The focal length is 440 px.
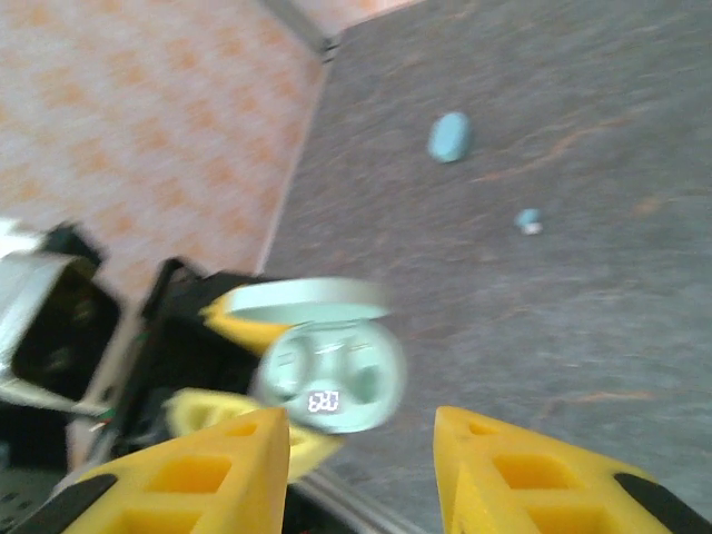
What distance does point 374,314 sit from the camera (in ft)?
0.506

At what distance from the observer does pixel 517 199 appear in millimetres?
479

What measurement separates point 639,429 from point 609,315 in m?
0.097

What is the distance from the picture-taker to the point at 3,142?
0.545 metres

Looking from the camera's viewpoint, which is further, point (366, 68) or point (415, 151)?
point (366, 68)

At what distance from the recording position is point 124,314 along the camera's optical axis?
170 mm

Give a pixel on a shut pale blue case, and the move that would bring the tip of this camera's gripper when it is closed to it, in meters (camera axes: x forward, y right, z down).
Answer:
(447, 136), offset (0.445, 0.108, -0.193)

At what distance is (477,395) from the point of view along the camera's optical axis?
44.1 centimetres

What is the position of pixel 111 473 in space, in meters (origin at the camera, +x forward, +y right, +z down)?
(0.064, -0.037, 0.031)

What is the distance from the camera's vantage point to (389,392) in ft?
0.497

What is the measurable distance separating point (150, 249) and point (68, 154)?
17.5 cm

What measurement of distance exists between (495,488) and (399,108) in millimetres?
642

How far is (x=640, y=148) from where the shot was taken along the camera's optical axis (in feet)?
1.357

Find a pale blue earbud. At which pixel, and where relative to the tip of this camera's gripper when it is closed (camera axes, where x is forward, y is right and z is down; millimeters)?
(528,220), offset (358, 175, -79)

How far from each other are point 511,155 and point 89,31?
59.3 centimetres

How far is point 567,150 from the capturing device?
0.459 m

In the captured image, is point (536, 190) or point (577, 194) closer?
point (577, 194)

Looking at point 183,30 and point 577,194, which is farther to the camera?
point 183,30

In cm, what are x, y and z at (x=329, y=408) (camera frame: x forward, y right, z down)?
(15.7, -1.1, 5.2)
